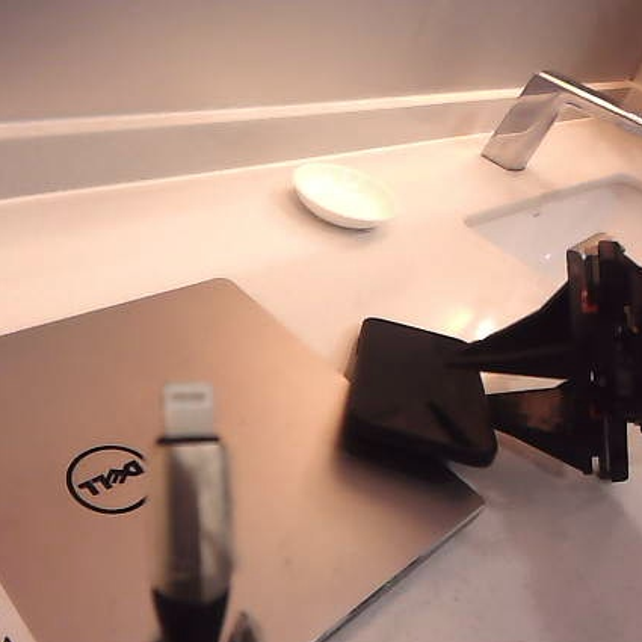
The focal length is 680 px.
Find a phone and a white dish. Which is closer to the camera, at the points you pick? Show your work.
Phone: pixel (416, 396), depth ≈ 40.1 cm
White dish: pixel (345, 195), depth ≈ 65.8 cm
Depths: 40.1 < 65.8
Answer: phone
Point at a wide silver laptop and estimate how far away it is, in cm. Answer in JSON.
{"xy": [6, 455], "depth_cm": 31.3}
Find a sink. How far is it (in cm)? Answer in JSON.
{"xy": [601, 227], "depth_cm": 79.5}
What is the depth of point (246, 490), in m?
0.332
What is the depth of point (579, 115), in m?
1.107
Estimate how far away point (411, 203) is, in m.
0.699
